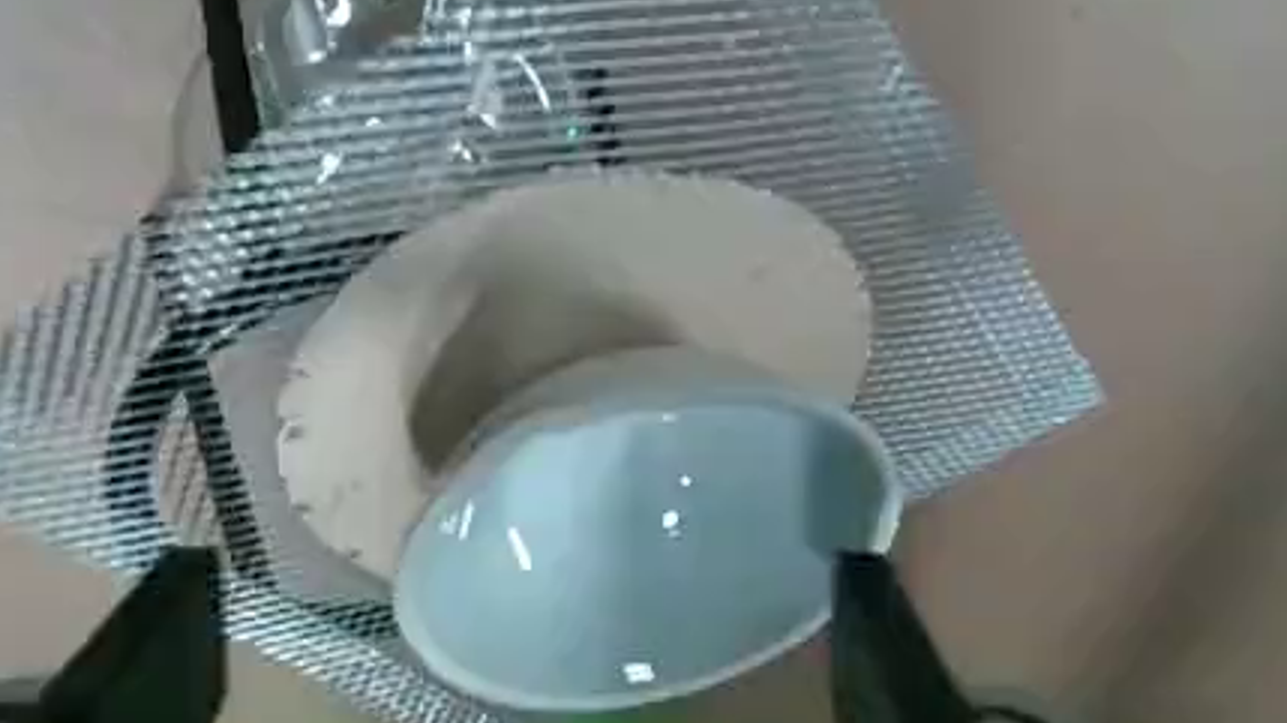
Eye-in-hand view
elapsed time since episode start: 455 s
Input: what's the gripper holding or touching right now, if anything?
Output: One of the dark fingers seems to be touching the rim of a glossy white bowl.
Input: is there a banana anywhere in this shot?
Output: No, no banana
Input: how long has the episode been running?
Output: It has been running for 455 s.
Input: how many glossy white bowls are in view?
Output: Just one
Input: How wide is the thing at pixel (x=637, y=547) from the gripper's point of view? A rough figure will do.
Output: Probably around 62 mm.
